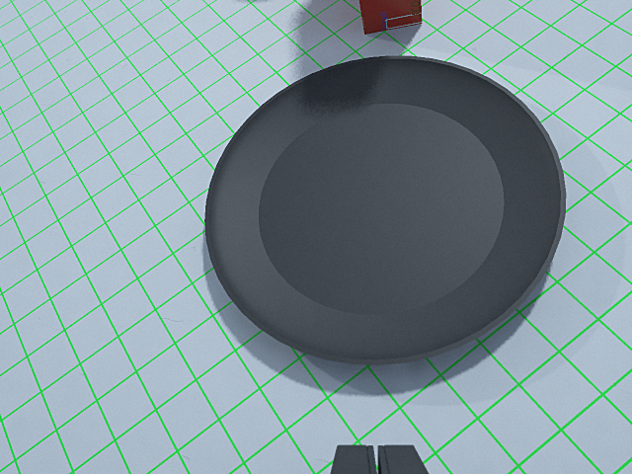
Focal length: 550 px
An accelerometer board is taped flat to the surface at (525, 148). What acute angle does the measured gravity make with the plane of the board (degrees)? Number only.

68

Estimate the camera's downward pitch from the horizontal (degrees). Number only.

60

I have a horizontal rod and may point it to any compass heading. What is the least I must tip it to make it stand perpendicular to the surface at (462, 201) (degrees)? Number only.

90

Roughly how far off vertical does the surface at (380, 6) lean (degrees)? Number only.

0

